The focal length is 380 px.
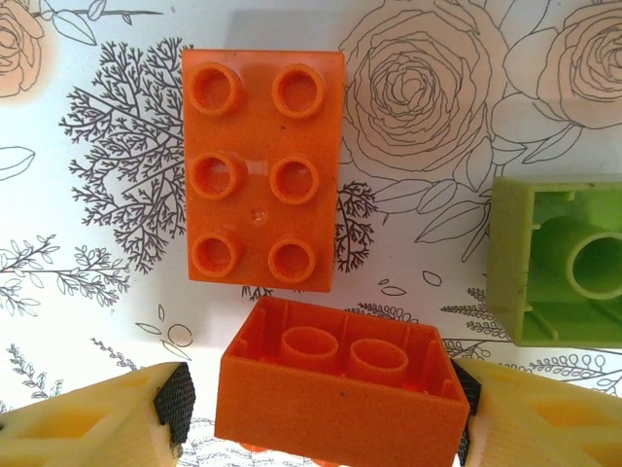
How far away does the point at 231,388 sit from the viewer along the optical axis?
74mm

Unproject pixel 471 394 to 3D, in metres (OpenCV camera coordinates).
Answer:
(0.033, 0.033, 0.078)

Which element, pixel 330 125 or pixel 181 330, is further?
pixel 181 330

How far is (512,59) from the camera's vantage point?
0.083 meters

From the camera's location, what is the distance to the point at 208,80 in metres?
0.073

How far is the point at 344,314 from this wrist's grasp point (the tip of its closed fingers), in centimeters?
1.7

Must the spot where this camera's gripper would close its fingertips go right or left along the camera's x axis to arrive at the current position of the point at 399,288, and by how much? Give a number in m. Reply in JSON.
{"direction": "right", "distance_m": 0.021}

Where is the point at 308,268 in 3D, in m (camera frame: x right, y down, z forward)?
(-0.001, 0.007, 0.076)

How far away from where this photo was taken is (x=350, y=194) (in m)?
0.094

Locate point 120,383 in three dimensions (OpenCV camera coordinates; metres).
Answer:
(-0.039, 0.030, 0.076)

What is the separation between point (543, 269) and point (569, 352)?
3.7 centimetres

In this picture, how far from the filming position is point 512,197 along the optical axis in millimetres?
76

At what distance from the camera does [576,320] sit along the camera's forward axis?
0.074 metres

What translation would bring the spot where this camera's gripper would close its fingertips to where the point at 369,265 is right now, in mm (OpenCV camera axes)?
(13, -27, 4)

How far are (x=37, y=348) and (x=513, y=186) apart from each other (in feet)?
0.457

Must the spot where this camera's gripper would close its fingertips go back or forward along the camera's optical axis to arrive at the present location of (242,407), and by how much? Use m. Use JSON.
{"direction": "back", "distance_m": 0.019}

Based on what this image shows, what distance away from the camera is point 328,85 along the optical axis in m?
0.071

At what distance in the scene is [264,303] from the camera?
0.316 ft

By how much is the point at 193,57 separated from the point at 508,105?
0.069 metres

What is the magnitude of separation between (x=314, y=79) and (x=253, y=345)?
59 millimetres

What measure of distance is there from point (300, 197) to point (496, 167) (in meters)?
0.049

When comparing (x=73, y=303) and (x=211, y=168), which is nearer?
(x=211, y=168)

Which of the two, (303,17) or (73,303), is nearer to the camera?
(303,17)

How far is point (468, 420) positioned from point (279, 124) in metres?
0.073

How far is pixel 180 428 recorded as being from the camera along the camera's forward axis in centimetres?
8.5
